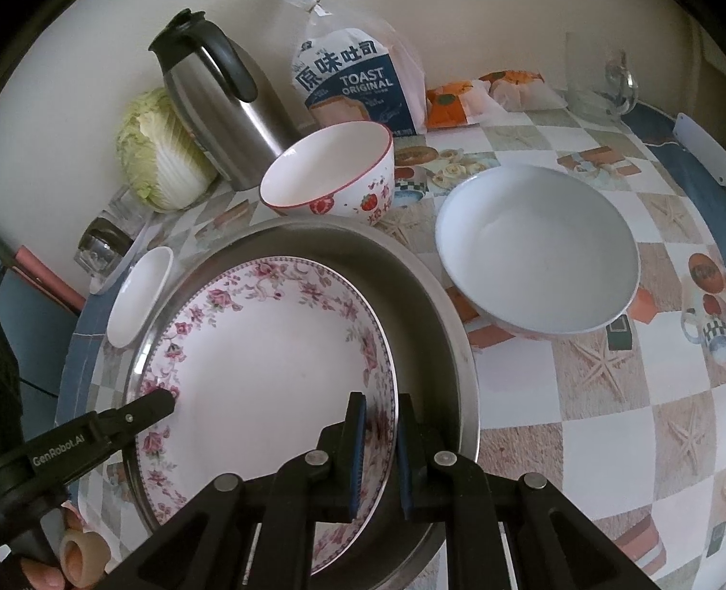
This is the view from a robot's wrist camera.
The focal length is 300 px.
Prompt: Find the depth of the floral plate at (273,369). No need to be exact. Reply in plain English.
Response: The floral plate at (273,369) has a depth from the camera of 16 centimetres.

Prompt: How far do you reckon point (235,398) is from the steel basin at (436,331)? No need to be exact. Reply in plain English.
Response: The Euclidean distance from point (235,398) to the steel basin at (436,331) measures 13 centimetres.

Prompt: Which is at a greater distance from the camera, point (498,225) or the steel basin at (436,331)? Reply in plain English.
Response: Of point (498,225) and the steel basin at (436,331), the one farther from the camera is point (498,225).

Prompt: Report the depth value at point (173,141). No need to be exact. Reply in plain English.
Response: Along the camera's viewing axis, point (173,141) is 32 centimetres out.

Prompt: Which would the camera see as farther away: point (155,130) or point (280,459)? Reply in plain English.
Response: Of point (155,130) and point (280,459), the camera is farther from point (155,130).

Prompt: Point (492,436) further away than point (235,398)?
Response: Nope

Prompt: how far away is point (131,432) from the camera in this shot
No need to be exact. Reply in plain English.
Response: Point (131,432) appears at a camera distance of 12 centimetres.

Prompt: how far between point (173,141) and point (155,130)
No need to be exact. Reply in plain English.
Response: A string stretched from point (173,141) to point (155,130) would measure 4 centimetres.

